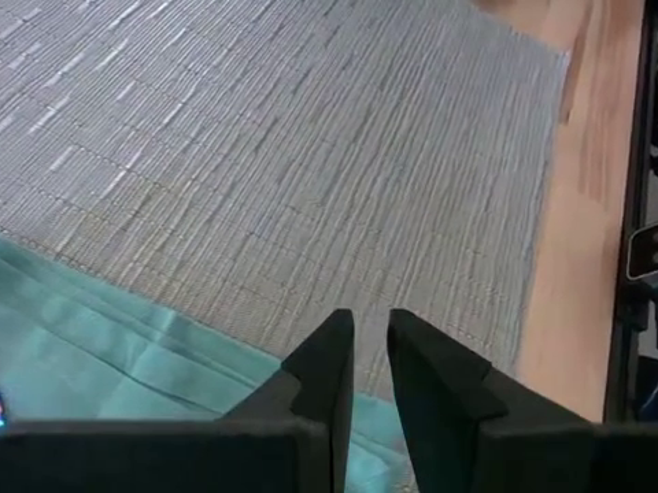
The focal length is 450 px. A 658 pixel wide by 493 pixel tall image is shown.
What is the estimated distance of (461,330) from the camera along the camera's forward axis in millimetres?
257

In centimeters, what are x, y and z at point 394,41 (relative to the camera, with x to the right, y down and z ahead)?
(5.1, -15.9, 34.5)

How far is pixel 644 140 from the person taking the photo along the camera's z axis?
0.397 m

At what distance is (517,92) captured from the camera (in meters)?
0.368

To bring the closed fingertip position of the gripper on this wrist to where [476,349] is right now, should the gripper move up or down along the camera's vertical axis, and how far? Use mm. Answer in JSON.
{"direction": "down", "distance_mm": 40}

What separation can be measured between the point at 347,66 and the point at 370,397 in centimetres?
22.8

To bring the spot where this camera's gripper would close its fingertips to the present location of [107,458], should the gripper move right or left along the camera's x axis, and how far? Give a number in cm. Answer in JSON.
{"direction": "left", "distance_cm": 2.8}

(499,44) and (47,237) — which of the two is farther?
(499,44)

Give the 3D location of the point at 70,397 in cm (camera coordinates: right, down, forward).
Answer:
(-9.9, 5.8, 16.8)

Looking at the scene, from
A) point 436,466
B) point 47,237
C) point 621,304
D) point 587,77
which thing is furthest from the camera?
point 587,77

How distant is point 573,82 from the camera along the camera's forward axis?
400 millimetres

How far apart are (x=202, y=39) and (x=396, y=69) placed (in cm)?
14.0

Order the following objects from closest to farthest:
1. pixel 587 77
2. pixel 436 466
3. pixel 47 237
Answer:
pixel 436 466 → pixel 47 237 → pixel 587 77

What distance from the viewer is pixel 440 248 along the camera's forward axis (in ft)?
0.913

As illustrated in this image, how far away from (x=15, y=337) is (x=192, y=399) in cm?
7.1

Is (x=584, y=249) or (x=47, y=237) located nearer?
(x=47, y=237)

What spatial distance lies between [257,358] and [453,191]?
176 mm

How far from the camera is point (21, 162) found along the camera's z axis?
0.218 m

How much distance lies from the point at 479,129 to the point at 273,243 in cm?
18.9

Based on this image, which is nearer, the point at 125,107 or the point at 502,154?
the point at 125,107

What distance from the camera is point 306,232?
0.254 meters

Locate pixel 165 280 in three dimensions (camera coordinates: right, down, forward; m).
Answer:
(-0.080, 0.016, 0.216)

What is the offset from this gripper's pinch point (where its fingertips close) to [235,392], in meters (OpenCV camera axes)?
(-0.052, 0.044, 0.084)

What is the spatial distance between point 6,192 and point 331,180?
0.548 feet

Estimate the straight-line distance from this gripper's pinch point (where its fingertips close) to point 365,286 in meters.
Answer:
0.143

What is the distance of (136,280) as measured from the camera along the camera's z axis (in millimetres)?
211

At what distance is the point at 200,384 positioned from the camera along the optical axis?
0.621 ft
